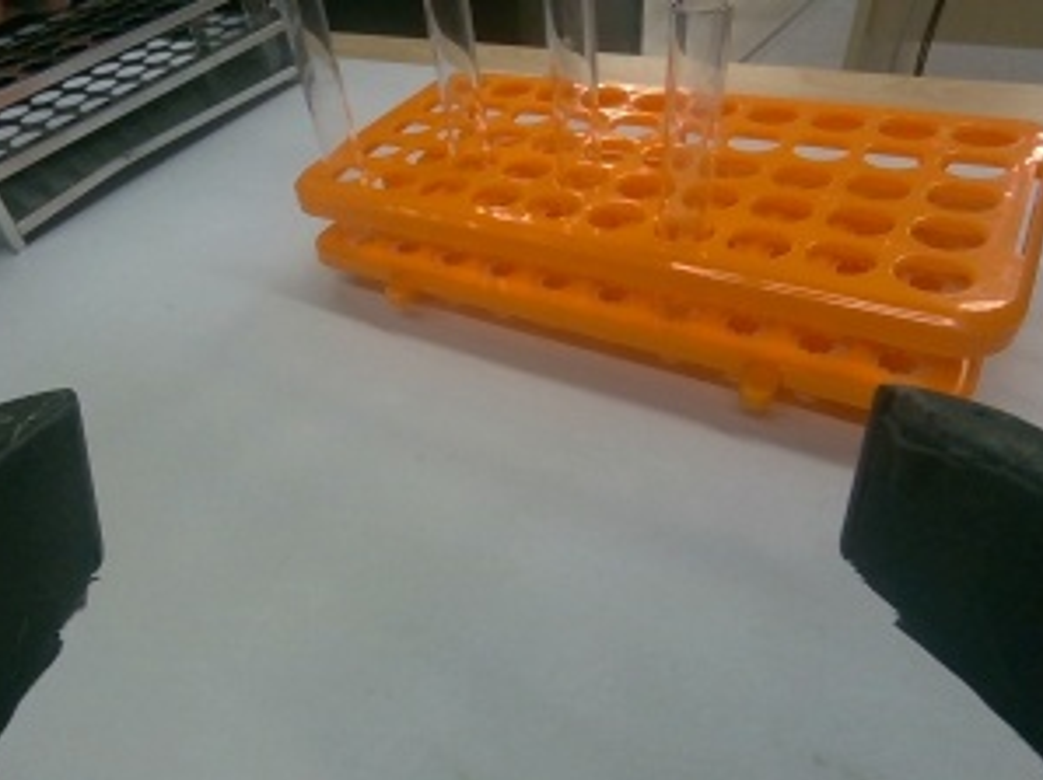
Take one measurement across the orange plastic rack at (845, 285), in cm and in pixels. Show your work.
Real size: about 22.8 cm
Opposite edges: (317, 215), (1032, 275)
Apparent size = sqrt((1032 - 317)^2 + (275 - 215)^2) = 718 px
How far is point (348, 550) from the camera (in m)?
0.225
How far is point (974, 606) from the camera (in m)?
0.071
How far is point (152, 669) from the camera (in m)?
0.204
